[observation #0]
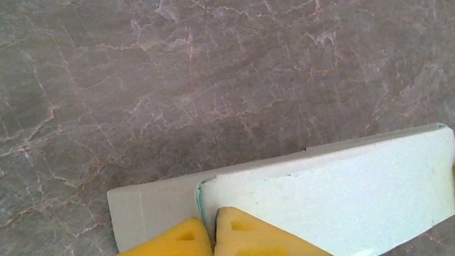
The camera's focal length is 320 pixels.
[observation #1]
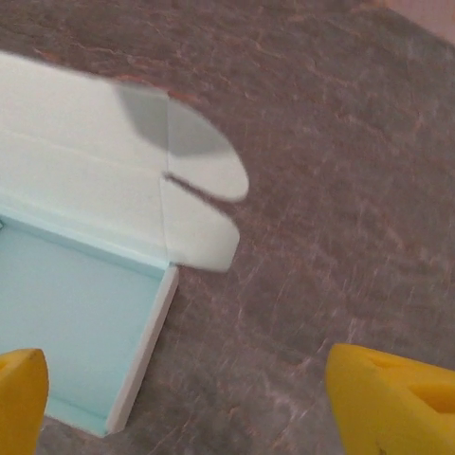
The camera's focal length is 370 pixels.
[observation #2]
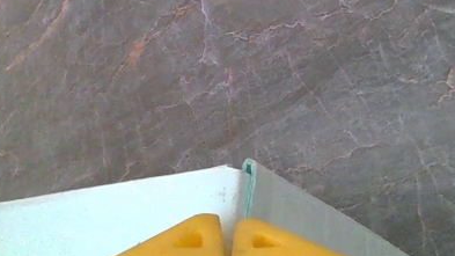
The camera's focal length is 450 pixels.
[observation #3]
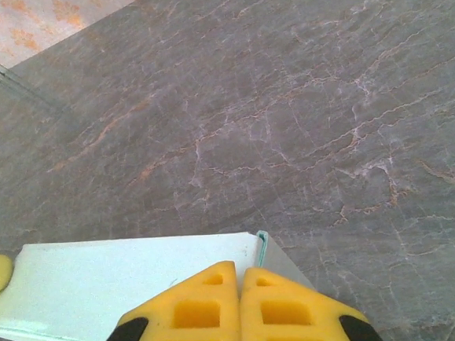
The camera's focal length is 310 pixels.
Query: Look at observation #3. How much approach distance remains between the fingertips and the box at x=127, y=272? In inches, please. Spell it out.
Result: one inch
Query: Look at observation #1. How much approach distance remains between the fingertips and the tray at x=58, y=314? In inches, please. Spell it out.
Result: five inches
